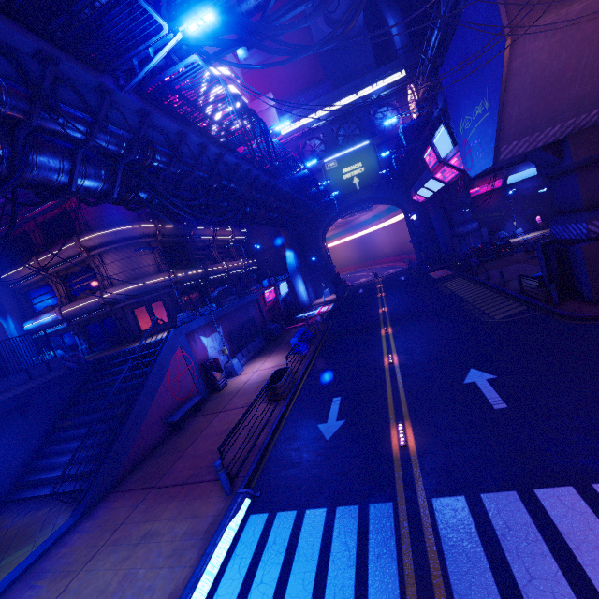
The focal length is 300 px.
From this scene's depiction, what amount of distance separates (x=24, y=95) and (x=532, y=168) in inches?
1874

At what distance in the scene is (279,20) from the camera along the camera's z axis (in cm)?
1027

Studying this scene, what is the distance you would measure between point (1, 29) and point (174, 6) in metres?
5.88

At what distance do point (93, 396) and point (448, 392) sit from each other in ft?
58.8

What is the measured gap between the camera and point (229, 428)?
13445mm

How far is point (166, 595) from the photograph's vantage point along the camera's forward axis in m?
6.60

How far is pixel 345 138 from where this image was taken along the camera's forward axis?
43.3 meters

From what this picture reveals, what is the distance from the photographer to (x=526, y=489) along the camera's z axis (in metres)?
6.43

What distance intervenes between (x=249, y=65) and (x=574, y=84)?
40.0 feet

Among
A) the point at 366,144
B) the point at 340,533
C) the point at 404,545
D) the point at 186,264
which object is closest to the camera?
the point at 404,545

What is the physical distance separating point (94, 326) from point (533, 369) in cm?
3088

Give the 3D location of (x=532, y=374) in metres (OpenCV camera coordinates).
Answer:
(7.96, 2.58, 10.25)

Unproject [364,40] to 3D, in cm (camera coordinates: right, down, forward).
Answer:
(1020, -4058, 4697)

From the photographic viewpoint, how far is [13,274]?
1021 inches

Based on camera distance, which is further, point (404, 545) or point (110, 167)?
point (110, 167)

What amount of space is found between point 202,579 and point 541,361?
40.5 ft

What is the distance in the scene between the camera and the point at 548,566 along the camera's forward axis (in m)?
5.03

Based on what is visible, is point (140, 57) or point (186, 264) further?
point (186, 264)

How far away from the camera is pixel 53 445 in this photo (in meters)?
14.8

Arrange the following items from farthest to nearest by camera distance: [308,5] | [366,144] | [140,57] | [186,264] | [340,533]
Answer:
[366,144]
[186,264]
[308,5]
[140,57]
[340,533]

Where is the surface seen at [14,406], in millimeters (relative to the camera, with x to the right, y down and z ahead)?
(-14058, 5286, 14773)

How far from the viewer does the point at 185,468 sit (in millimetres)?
11398
